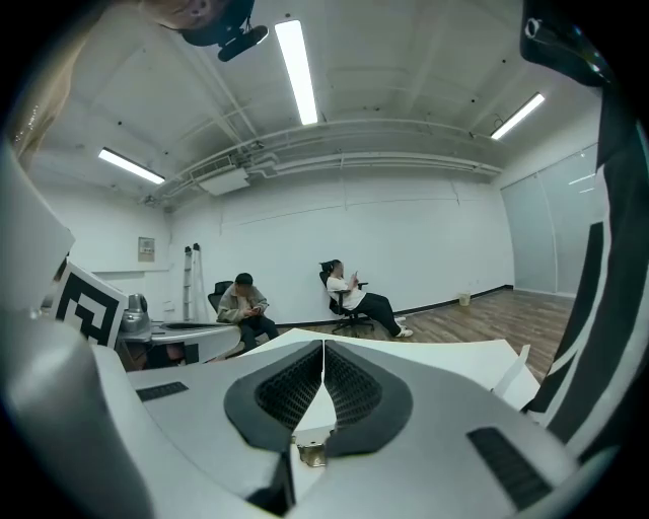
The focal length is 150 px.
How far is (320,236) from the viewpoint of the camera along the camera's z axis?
2.560 m

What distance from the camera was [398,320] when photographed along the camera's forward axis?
7.552ft

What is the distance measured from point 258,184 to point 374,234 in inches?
93.32

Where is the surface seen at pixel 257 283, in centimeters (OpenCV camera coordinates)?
(-119.8, 37.5, 257.5)

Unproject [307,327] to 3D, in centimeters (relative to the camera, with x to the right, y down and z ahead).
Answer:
(-28.9, 113.0, 250.3)

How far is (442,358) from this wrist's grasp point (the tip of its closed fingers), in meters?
0.513

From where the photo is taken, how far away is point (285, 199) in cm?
260.3

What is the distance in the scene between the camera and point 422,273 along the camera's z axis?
2479mm

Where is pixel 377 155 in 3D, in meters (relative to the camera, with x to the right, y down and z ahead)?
(0.834, -1.679, 2.051)

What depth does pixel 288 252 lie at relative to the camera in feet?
8.424

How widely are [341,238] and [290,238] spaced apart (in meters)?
0.866

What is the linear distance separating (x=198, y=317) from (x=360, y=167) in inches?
173.37

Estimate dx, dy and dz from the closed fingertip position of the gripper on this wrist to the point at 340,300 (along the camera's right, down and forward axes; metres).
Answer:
(0.222, 0.476, 1.961)

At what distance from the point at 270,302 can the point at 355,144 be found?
3.226 m

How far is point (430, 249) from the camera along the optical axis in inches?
97.35

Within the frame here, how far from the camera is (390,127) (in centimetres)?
197.4

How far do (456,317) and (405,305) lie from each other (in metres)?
0.905

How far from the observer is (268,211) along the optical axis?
2.606 meters

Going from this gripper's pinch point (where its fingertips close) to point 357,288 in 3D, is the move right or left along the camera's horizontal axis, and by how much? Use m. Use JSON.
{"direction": "right", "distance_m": 0.528}

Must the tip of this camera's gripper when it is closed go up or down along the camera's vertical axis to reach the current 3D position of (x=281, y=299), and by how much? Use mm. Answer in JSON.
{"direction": "down", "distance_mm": 594}

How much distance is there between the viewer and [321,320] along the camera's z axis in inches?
99.93

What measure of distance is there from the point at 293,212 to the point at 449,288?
326.5 centimetres
